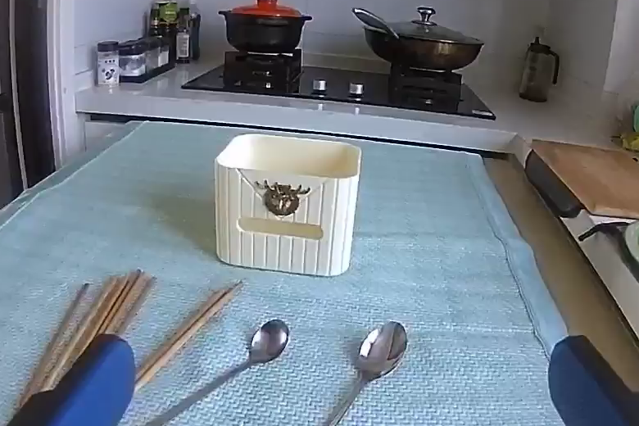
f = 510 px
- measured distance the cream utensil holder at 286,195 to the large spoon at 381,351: 20 centimetres
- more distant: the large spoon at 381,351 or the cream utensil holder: The cream utensil holder
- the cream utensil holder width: 16 centimetres
